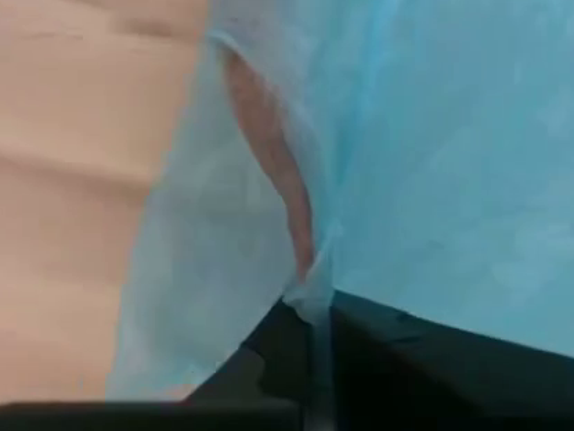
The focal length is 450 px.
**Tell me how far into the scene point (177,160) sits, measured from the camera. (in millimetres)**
145 millimetres.

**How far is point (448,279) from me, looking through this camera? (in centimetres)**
15 centimetres.

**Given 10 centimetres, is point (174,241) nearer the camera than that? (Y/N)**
N.

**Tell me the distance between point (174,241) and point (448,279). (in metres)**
0.09 metres.

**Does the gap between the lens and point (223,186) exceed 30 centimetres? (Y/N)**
N.

